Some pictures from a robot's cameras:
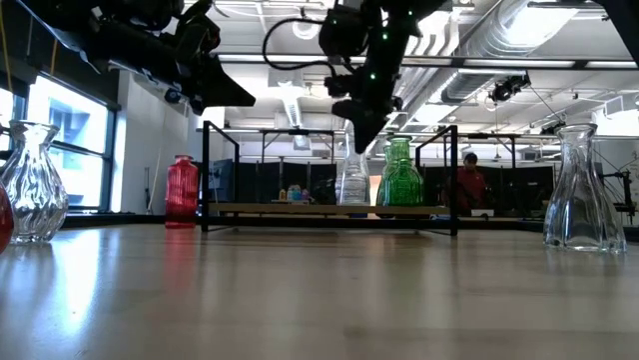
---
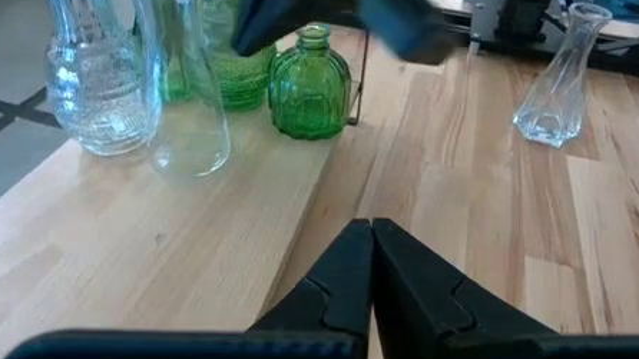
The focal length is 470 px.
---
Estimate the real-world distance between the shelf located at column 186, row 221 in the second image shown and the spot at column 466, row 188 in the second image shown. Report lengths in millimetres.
240 millimeters
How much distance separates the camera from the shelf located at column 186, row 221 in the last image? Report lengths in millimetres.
307 millimeters
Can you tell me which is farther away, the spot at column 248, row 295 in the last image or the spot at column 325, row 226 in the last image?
The spot at column 325, row 226 in the last image
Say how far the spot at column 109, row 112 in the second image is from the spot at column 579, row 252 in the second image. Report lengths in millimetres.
364 millimeters
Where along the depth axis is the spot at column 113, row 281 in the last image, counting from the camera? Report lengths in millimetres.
272 millimeters
